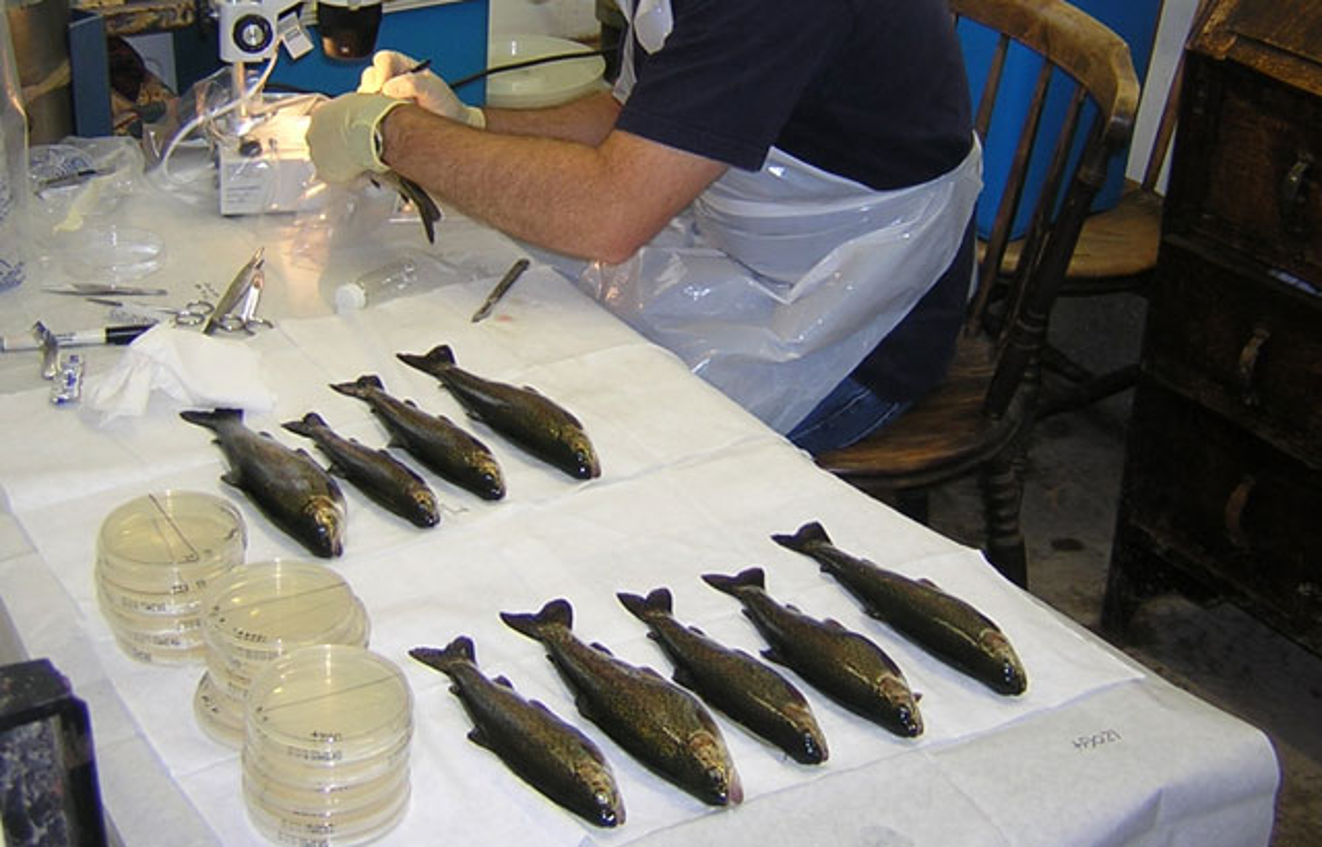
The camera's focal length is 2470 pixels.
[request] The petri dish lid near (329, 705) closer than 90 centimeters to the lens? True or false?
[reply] False.
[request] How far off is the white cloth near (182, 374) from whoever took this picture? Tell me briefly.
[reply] It's about 174 centimeters away.
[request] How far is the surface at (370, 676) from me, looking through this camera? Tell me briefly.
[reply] About 143 centimeters from the camera.
